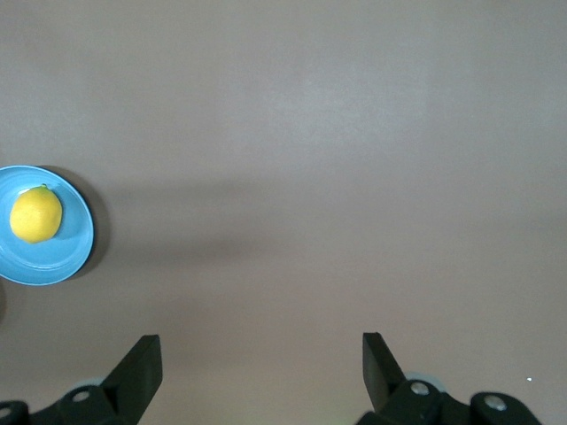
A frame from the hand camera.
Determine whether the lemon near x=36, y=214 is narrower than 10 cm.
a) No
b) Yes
b)
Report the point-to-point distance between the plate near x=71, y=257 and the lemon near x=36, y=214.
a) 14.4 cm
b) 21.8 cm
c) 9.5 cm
c)
